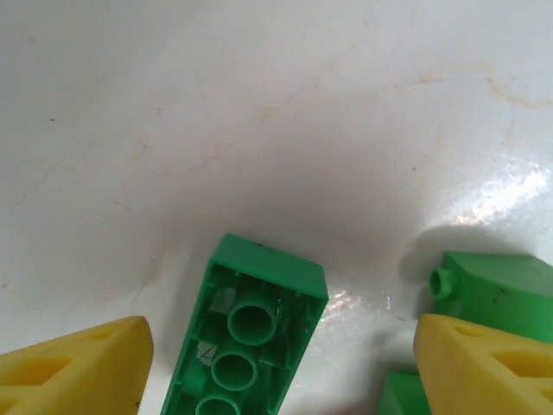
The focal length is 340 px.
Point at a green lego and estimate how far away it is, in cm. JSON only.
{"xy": [263, 296], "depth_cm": 9.1}
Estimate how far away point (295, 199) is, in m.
0.104
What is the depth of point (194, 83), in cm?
9.7
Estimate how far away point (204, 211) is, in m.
0.106
